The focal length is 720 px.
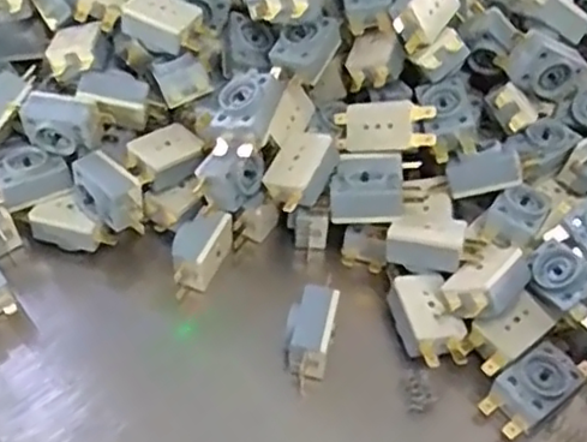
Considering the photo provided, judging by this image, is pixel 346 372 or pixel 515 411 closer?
pixel 515 411

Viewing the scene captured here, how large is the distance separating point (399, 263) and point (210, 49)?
0.167m

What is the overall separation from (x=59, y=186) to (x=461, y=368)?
228mm

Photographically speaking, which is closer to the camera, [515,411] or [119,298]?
[515,411]

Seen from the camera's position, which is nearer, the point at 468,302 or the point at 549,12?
the point at 468,302

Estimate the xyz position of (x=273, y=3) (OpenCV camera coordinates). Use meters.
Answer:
(-0.011, -0.114, 0.377)

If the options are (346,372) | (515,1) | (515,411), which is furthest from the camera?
(515,1)

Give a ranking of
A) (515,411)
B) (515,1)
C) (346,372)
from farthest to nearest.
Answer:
(515,1) → (346,372) → (515,411)

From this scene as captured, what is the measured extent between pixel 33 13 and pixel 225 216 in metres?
0.166

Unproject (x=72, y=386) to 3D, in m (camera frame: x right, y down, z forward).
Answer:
(-0.106, 0.079, 0.347)

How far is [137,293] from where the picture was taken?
1.266 feet

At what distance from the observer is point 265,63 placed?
403 mm

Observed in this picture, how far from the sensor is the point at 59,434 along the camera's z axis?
332mm

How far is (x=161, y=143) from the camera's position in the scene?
39.3cm

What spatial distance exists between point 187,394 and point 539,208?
0.204 m

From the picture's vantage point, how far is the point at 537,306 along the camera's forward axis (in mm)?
360

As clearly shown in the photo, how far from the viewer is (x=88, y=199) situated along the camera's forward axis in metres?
0.371

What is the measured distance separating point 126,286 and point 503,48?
9.72 inches

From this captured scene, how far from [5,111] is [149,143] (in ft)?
0.258

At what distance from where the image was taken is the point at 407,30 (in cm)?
39.5

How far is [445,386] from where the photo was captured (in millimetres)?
362

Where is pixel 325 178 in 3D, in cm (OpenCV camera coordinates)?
(1.7, -2.3, 38.5)

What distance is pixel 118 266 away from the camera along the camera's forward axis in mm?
404
